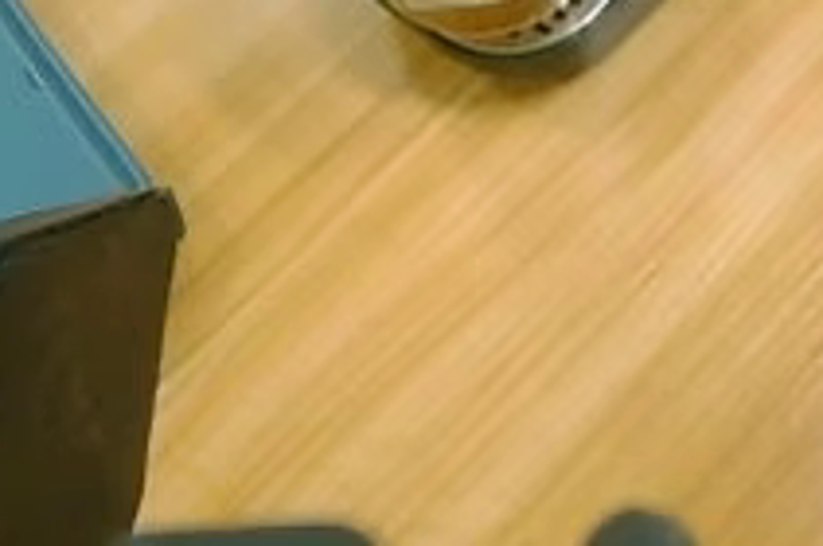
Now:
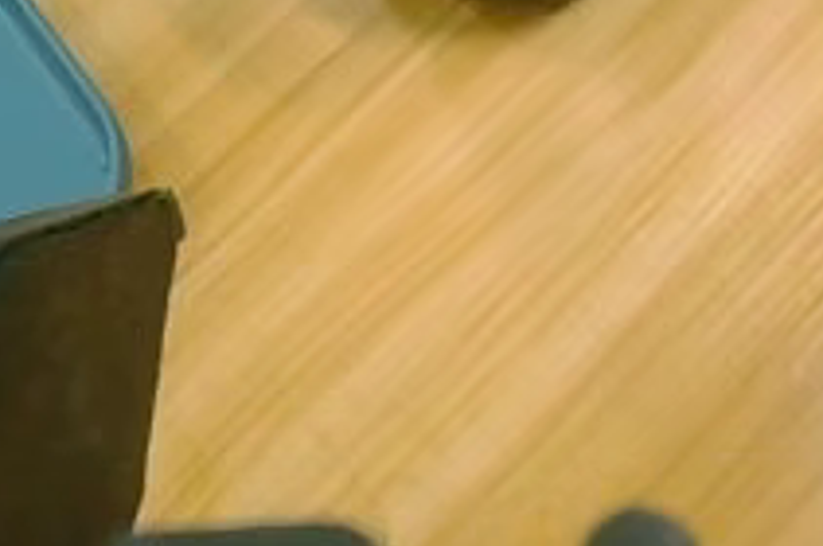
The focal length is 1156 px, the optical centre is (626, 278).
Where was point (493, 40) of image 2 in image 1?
[506, 110]
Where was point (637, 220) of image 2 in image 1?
[643, 278]
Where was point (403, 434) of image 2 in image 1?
[421, 484]
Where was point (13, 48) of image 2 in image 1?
[54, 119]
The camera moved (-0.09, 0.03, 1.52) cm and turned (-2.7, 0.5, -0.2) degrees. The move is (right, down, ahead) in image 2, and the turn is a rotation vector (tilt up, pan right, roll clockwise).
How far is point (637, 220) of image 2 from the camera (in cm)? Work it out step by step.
Match in image 1: (643, 278)
Lens distortion: small
Corrected for the turn = (643, 278) rotated by (2.7, -0.5, 0.2) degrees = (633, 224)
Disparity in x = 633 - 637 = -4 px, too small to triangulate
Estimated depth: about 29.3 cm
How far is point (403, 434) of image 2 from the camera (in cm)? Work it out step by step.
Match in image 1: (421, 484)
Lens distortion: small
Corrected for the turn = (421, 484) rotated by (2.7, -0.5, 0.2) degrees = (411, 428)
Disparity in x = 411 - 403 = 8 px, too small to triangulate
Estimated depth: about 27.7 cm
